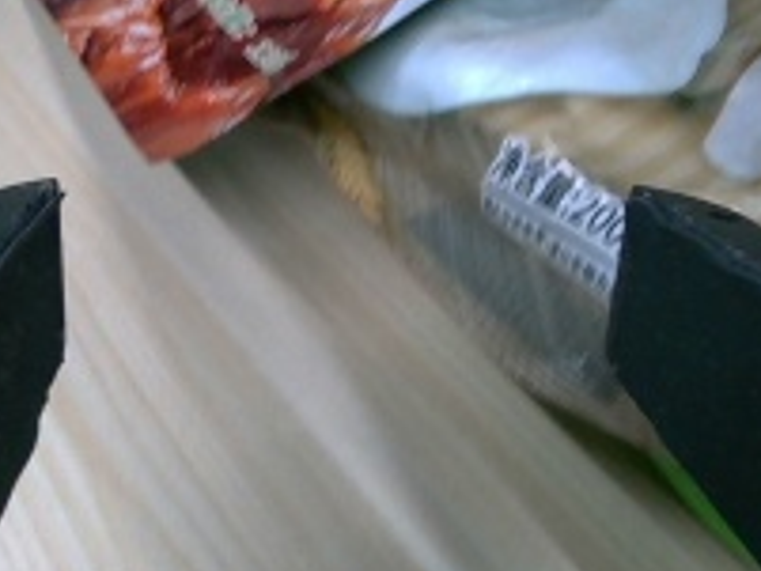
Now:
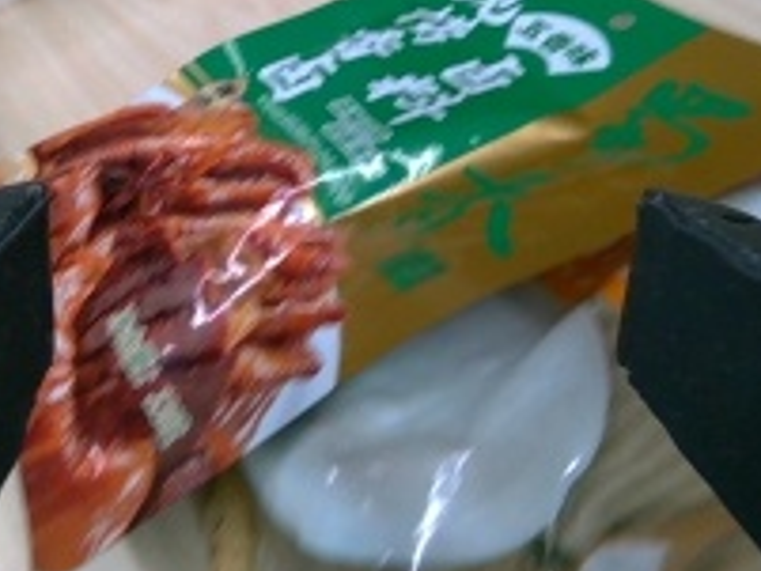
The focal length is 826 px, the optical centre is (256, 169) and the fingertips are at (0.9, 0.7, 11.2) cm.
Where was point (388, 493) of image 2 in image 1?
[526, 50]
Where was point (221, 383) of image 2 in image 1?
[325, 25]
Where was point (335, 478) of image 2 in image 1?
[467, 49]
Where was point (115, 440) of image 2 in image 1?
[218, 81]
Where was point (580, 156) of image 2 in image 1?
out of view
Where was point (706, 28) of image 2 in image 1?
out of view
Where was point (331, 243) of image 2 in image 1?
out of view
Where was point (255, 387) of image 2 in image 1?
[366, 10]
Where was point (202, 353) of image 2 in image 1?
[300, 13]
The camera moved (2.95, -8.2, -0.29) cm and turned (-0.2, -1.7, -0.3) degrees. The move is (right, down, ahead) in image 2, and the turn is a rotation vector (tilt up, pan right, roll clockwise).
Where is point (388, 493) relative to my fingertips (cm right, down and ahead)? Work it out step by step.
Match in image 1: (526, 50)
Lens distortion: small
With the camera's turn undone = (526, 50) rotated by (0.2, 1.7, 0.3) degrees = (554, 47)
Disparity in y = 47 - 493 = -446 px
Pixels from centre = 47 - 169 = -122 px
Depth = (focal length * move down - pixels from centre * move ahead) / disparity = (826 * (-8.2) - (-122) * (-0.29)) / (-446) = (-6773.2 - 35.38) / (-446) = -6808.58 / (-446) = 15.3 cm
Right of the camera = (x - centre x) * depth / focal length = (388 - 256) * 15.3 / 826 = 2.4 cm
Down from the camera = (y - centre y) * depth / focal length = (493 - 169) * 15.3 / 826 = 6.0 cm
From the fingertips = (right, down, depth) - fingertips = (2.4, 6.0, 15.3) - (0.9, 0.7, 11.2) = (1.5, 5.3, 4.1) cm
Between the fingers? no
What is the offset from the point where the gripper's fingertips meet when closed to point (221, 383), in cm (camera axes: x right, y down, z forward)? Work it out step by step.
Match in image 1: (325, 25)
Lens distortion: small
With the camera's turn undone = (325, 25) rotated by (0.2, 1.7, 0.3) degrees = (351, 22)
Disparity in y = 22 - 383 = -361 px
Pixels from centre = 22 - 169 = -147 px
Depth = (focal length * move down - pixels from centre * move ahead) / disparity = (826 * (-8.2) - (-147) * (-0.29)) / (-361) = (-6773.2 - 42.63) / (-361) = -6815.83 / (-361) = 18.9 cm
Right of the camera = (x - centre x) * depth / focal length = (221 - 256) * 18.9 / 826 = -0.8 cm
Down from the camera = (y - centre y) * depth / focal length = (383 - 169) * 18.9 / 826 = 4.9 cm
From the fingertips = (right, down, depth) - fingertips = (-0.8, 4.9, 18.9) - (0.9, 0.7, 11.2) = (-1.7, 4.2, 7.7) cm
Between the fingers? no
